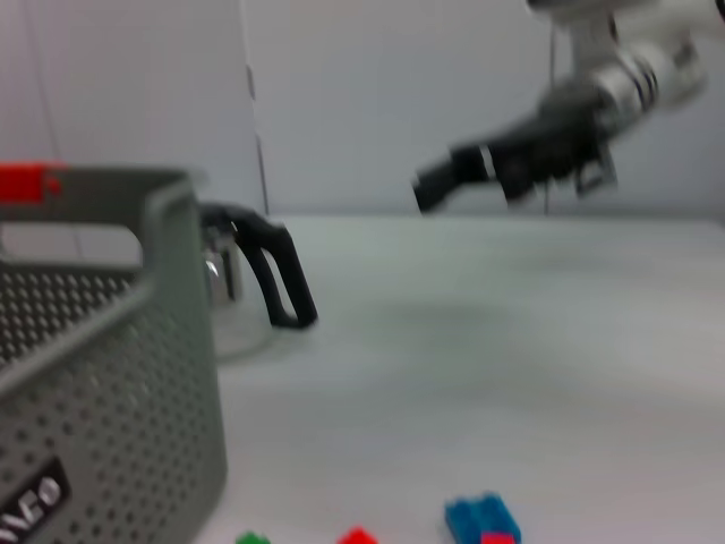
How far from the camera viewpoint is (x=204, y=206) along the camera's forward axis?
1.909 feet

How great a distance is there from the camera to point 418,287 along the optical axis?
0.702 m

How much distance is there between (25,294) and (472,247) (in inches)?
19.47

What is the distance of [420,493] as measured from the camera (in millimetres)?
403

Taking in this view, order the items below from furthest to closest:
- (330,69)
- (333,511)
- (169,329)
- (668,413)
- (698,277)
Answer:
(330,69), (698,277), (668,413), (333,511), (169,329)

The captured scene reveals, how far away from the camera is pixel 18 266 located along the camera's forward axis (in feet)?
1.477

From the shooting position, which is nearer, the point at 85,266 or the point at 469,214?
the point at 85,266

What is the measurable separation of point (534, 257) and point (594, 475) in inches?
14.87

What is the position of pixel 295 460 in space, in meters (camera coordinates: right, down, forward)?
(-0.039, 0.118, 0.444)

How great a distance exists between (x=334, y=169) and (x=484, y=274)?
0.331 m

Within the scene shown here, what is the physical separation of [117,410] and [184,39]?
596 millimetres

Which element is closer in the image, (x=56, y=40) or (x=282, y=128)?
(x=56, y=40)

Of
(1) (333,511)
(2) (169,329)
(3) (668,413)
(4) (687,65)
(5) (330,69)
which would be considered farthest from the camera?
(5) (330,69)

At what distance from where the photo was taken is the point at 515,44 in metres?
0.854

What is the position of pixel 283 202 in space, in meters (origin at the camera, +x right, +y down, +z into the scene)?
(-0.104, -0.109, 1.001)

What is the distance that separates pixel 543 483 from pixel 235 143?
0.656m

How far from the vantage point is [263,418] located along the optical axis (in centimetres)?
49.4

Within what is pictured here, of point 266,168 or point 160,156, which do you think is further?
point 266,168

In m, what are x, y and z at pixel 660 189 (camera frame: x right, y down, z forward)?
(0.380, -0.109, 0.866)

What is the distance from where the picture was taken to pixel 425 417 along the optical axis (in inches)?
18.80

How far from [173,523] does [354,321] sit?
1.032 ft

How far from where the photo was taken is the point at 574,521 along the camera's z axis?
0.371 metres

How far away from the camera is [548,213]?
2.985ft
